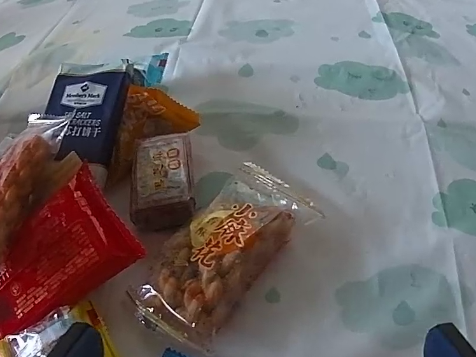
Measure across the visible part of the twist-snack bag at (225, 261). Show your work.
Actual size ≈ 4.2 cm
Opposite edges: (184, 226), (252, 284)
Apparent size = √((252 − 184)² + (284 − 226)²) = 89 px
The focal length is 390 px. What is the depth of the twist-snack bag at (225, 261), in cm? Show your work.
Distance = focal length × actual size / apparent size = 390 × 4.2 / 89 = 18.4 cm
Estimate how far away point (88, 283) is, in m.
0.17
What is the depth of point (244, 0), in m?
0.36
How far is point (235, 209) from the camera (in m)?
0.19
